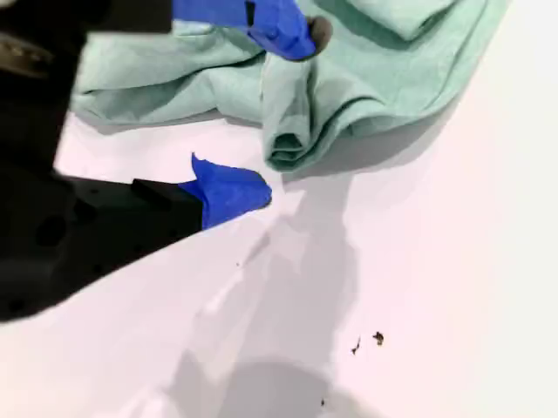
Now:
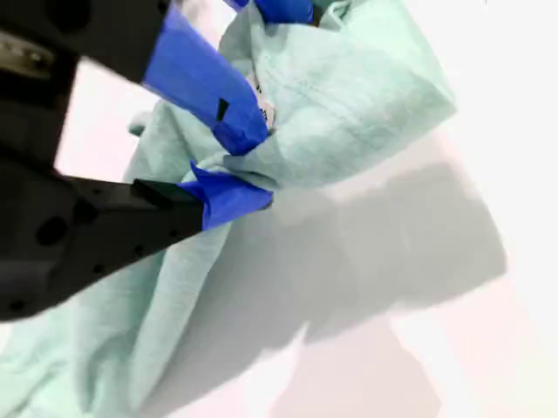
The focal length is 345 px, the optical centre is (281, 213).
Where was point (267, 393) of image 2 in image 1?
[497, 192]
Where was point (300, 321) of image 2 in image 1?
out of view
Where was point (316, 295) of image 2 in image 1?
out of view
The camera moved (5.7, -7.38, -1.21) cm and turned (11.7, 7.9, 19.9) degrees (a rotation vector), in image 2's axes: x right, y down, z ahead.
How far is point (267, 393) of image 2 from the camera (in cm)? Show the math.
Match in image 1: (497, 192)
Lens distortion: small
With the camera's turn undone = (497, 192) rotated by (-11.7, -7.9, -19.9) degrees = (428, 201)
Disparity in y = 201 − 393 = -192 px
Pixels from centre = 201 − 213 = -12 px
Depth = (focal length × move down − pixels from centre × move ahead) / disparity = (345 × (-7.38) − (-12) × (-1.21)) / (-192) = (-2546.1 − 14.52) / (-192) = -2560.62 / (-192) = 13.3 cm
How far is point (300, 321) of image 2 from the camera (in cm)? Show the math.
Match in image 1: out of view, so can't triangulate
Depth ≈ 13.5 cm
